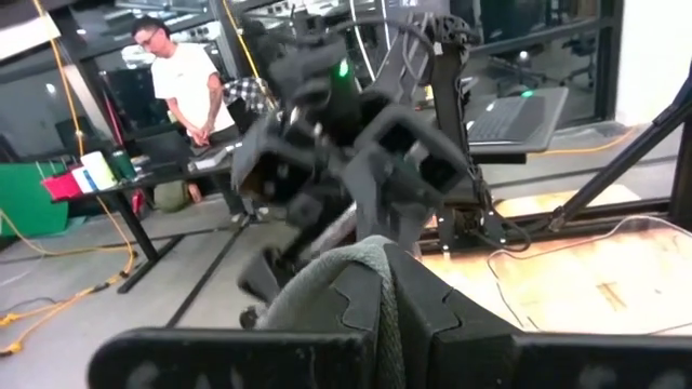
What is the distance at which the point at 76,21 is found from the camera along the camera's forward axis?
11.529 ft

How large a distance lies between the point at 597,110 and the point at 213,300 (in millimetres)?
3742

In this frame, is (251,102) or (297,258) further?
(251,102)

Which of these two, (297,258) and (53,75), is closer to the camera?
(297,258)

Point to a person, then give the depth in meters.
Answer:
[190,88], 2.625 meters

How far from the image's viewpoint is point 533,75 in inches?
130.44

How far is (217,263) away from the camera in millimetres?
2823

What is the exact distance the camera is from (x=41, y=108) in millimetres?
3993

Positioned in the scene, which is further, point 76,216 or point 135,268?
point 76,216

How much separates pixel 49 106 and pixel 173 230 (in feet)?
7.03

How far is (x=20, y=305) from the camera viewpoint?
2.94m

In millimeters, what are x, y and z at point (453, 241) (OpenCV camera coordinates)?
(214, 90, 719)

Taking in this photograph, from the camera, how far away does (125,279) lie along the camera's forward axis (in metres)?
2.92

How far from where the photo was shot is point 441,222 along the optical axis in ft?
2.54

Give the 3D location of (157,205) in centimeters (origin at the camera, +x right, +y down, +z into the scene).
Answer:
(-237.0, 9.7, 429.5)

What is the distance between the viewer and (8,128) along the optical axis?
412.3cm

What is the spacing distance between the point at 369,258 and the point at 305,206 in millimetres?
167

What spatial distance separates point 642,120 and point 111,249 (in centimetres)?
520.2
